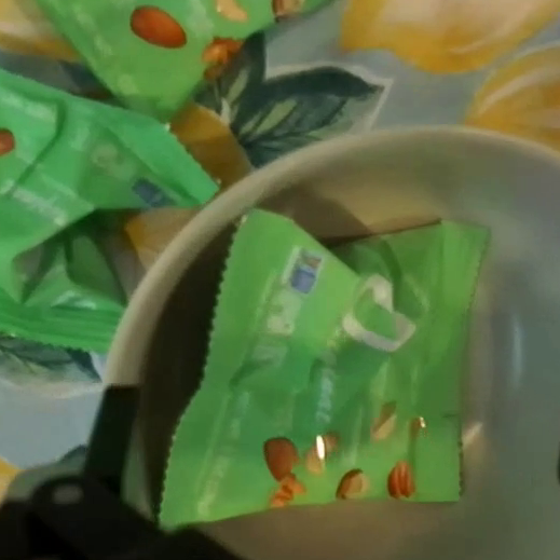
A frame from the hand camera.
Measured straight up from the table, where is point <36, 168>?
4 centimeters
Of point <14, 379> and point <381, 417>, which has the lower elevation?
point <14, 379>
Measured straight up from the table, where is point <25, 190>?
4 centimeters
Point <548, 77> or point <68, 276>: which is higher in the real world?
point <68, 276>
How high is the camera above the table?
24 centimeters
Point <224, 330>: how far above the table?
5 centimeters
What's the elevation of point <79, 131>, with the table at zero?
4 centimeters
